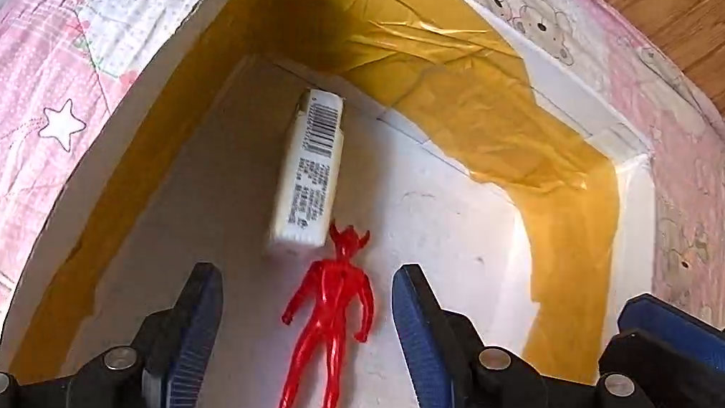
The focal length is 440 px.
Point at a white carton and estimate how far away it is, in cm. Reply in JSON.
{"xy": [310, 168], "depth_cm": 19.8}
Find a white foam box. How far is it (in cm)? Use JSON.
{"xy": [190, 29], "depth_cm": 13.9}
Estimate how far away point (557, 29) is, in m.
0.388
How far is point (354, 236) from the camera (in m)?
0.238
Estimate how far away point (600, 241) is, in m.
0.199
